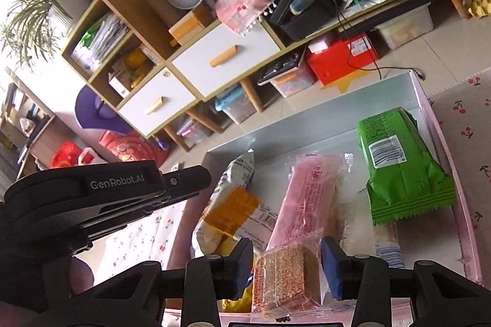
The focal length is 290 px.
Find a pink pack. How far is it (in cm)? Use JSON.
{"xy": [309, 194], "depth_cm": 20.6}
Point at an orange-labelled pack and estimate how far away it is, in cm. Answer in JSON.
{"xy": [229, 213], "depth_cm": 24.6}
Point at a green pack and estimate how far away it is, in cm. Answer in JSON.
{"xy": [401, 163], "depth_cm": 16.9}
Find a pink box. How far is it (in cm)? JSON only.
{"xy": [466, 217], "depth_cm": 13.6}
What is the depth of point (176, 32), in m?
0.88
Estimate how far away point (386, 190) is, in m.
0.17
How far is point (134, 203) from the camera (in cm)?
12.4
